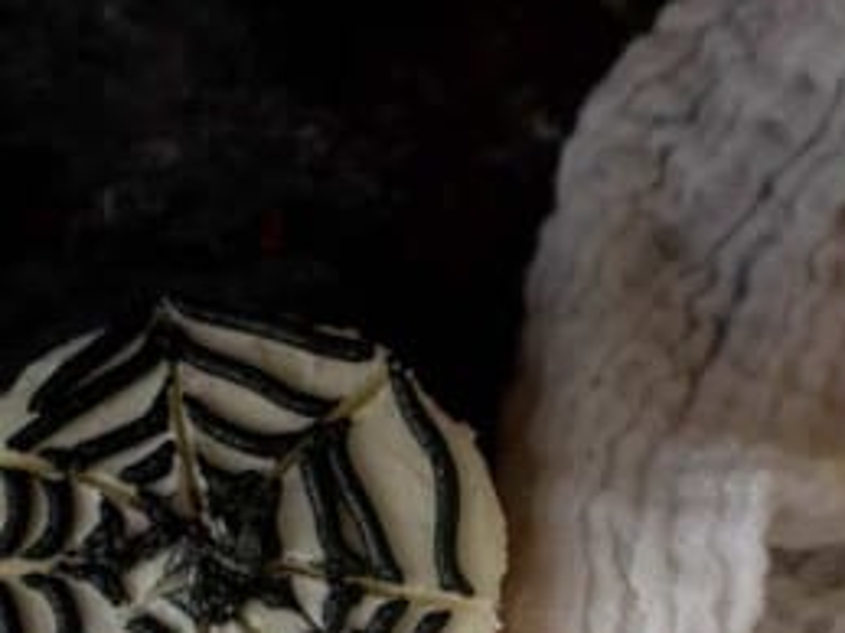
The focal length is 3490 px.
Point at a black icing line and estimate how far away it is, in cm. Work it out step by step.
Pixel: (442, 481)
Endpoints: (396, 363), (464, 592)
Apparent size = sqrt((464 - 396)^2 + (592 - 363)^2) = 239 px
Actual size: about 2.9 cm
Distance from the camera = focal length * actual size / apparent size = 3490 * 2.9 / 239 = 42.3 cm
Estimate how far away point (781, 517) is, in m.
0.44
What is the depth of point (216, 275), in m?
0.45
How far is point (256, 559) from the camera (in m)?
0.41
